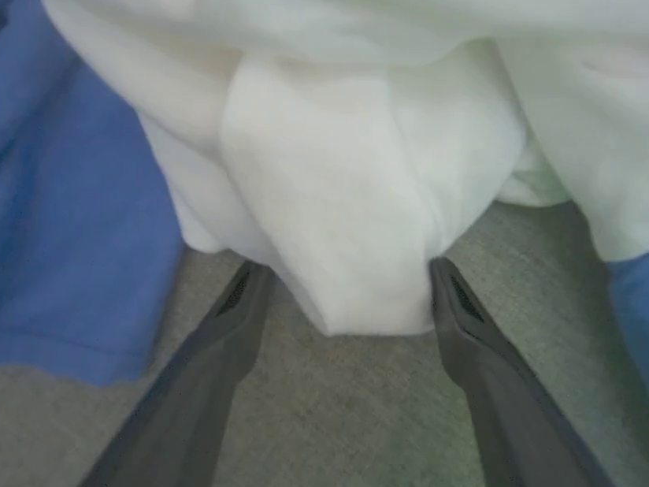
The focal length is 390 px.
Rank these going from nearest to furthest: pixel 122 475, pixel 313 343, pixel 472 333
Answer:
1. pixel 122 475
2. pixel 472 333
3. pixel 313 343

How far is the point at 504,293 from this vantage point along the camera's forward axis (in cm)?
10.1

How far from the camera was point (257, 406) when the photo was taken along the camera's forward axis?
9.4 centimetres

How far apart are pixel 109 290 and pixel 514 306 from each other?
0.10m

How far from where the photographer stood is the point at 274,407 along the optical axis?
94mm

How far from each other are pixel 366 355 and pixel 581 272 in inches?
2.41

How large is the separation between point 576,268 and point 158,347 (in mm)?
110

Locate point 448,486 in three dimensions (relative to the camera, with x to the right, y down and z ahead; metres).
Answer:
(0.029, 0.056, 0.090)

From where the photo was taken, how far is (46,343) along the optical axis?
0.09 m

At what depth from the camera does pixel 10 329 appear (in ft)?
0.31

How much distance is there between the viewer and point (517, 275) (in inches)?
4.02

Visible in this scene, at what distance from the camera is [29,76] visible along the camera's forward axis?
9.5 cm

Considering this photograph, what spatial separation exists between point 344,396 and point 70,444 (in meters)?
0.07

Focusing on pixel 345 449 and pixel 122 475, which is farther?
pixel 345 449

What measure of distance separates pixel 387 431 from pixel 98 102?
0.11 metres

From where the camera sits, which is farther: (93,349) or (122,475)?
(93,349)

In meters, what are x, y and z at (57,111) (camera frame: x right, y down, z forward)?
(-0.070, -0.035, 0.101)

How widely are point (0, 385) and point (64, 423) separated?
0.064ft

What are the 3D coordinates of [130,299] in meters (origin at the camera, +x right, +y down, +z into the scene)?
(-0.046, 0.013, 0.093)

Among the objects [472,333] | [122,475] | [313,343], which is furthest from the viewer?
[313,343]

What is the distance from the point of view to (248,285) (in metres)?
0.09

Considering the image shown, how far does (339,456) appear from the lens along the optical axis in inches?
3.64

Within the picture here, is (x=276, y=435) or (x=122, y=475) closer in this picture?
(x=122, y=475)
